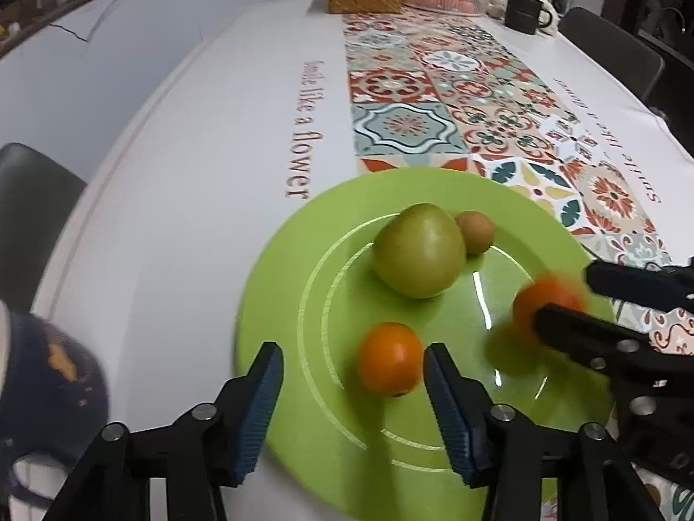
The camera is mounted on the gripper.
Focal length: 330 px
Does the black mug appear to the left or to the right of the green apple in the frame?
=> right
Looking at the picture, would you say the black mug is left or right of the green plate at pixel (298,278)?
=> right
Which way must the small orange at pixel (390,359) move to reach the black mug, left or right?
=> right
